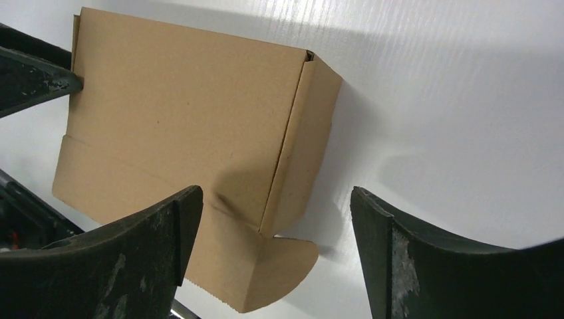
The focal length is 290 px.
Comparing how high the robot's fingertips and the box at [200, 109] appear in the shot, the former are lower.
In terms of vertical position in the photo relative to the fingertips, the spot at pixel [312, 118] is further up.
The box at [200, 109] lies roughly 0.062 m from the fingertips.
